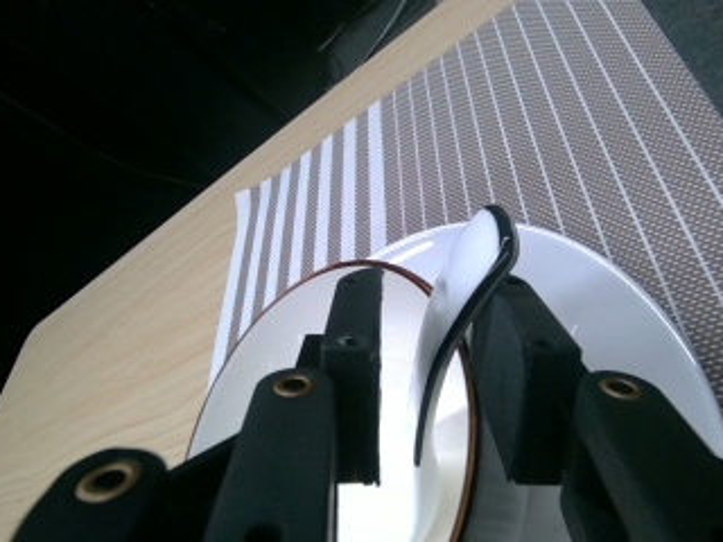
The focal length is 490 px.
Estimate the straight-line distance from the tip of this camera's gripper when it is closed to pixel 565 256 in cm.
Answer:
8.2

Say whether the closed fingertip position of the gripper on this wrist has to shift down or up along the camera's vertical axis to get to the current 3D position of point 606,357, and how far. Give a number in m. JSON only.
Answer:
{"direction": "down", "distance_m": 0.021}

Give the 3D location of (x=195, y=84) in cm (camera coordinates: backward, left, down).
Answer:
(-145.1, 48.6, -54.7)

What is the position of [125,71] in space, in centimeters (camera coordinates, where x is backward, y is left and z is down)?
(-138.1, 65.6, -55.7)

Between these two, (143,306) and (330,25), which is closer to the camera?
(143,306)

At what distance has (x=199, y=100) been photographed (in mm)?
1478

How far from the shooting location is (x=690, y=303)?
14.9cm

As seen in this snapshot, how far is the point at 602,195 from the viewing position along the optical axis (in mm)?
188

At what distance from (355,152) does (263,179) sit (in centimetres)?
11.3

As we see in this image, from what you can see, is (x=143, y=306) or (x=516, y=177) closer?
(x=516, y=177)

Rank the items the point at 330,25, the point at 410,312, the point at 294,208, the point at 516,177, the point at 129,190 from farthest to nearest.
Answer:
the point at 330,25 > the point at 129,190 > the point at 294,208 > the point at 516,177 > the point at 410,312

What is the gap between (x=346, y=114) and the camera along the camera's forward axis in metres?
0.361

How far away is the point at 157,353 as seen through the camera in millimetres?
395

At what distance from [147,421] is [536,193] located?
0.996 ft

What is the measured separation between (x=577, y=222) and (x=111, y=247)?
5.331ft

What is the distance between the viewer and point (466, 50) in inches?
11.52

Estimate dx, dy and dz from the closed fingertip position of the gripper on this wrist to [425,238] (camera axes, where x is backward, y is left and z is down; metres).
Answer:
(-0.104, -0.016, -0.021)

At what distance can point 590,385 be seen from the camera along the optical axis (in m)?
0.067

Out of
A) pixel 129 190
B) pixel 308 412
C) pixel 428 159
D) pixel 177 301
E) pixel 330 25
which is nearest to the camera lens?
pixel 308 412

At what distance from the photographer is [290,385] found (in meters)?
0.071

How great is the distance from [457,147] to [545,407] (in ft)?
0.674

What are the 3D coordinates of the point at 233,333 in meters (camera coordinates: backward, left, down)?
(-0.328, 0.084, 0.041)

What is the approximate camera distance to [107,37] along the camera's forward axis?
132.7 centimetres

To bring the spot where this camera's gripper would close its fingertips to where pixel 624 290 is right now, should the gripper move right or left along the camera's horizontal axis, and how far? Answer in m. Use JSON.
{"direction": "right", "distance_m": 0.068}

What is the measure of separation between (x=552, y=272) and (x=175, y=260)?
37.2 cm

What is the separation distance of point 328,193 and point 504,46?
138mm

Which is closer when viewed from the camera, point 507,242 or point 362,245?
point 507,242
